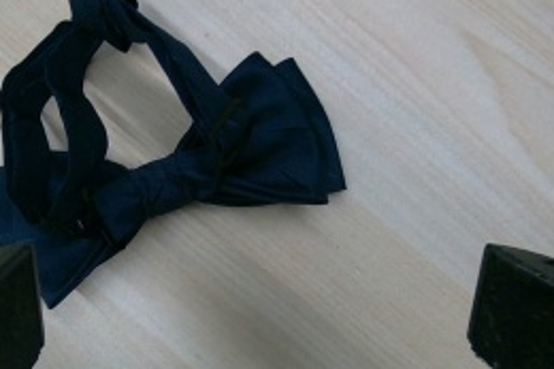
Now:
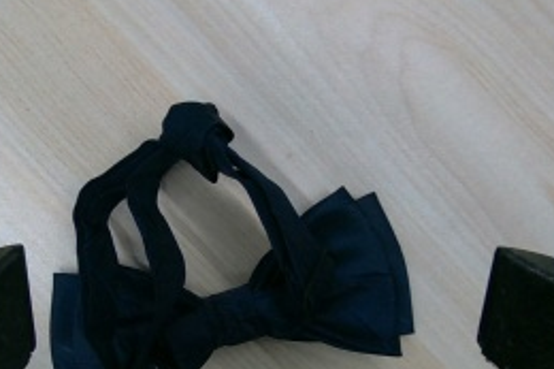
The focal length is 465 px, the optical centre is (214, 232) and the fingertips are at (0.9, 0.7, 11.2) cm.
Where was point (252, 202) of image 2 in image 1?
[161, 65]
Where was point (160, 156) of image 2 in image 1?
[75, 36]
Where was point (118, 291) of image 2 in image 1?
[50, 173]
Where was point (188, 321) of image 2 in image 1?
[114, 186]
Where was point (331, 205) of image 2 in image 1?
[246, 70]
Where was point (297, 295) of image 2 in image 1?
[213, 145]
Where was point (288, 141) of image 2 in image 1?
[205, 21]
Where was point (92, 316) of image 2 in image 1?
[24, 194]
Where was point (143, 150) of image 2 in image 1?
[59, 32]
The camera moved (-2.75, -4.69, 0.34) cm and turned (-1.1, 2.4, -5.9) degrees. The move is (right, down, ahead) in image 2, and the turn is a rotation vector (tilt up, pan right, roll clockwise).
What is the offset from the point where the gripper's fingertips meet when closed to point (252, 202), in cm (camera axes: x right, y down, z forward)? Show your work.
Same point in image 1: (161, 65)
Lens distortion: small
Corrected for the turn = (161, 65) rotated by (1.1, -2.4, 5.9) degrees = (159, 48)
Disparity in y = 48 − 202 = -154 px
Pixels from centre = 48 − 232 = -184 px
Depth = (focal length × move down − pixels from centre × move ahead) ÷ disparity = (465 × (-4.69) − (-184) × 0.34) ÷ (-154) = (-2180.85 − (-62.56)) ÷ (-154) = -2118.29 ÷ (-154) = 13.8 cm
Right of the camera = (x − centre x) × depth ÷ focal length = (252 − 214) × 13.8 ÷ 465 = 1.1 cm
Down from the camera = (y − centre y) × depth ÷ focal length = (202 − 232) × 13.8 ÷ 465 = -0.9 cm
From the fingertips = (right, down, depth) − fingertips = (1.1, -0.9, 13.8) − (0.9, 0.7, 11.2) = (0.2, -1.6, 2.6) cm
Would closing now pinch that exact spot? no
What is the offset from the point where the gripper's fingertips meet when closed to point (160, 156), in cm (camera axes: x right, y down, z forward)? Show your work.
Same point in image 1: (75, 36)
Lens distortion: small
Corrected for the turn = (75, 36) rotated by (1.1, -2.4, 5.9) degrees = (74, 8)
Disparity in y = 8 − 156 = -148 px
Pixels from centre = 8 − 232 = -224 px
Depth = (focal length × move down − pixels from centre × move ahead) ÷ disparity = (465 × (-4.69) − (-224) × 0.34) ÷ (-148) = (-2180.85 − (-76.16)) ÷ (-148) = -2104.69 ÷ (-148) = 14.2 cm
Right of the camera = (x − centre x) × depth ÷ focal length = (160 − 214) × 14.2 ÷ 465 = -1.6 cm
Down from the camera = (y − centre y) × depth ÷ focal length = (156 − 232) × 14.2 ÷ 465 = -2.3 cm
From the fingertips = (right, down, depth) − fingertips = (-1.6, -2.3, 14.2) − (0.9, 0.7, 11.2) = (-2.5, -3.0, 3.0) cm
Would closing now pinch that exact spot? no
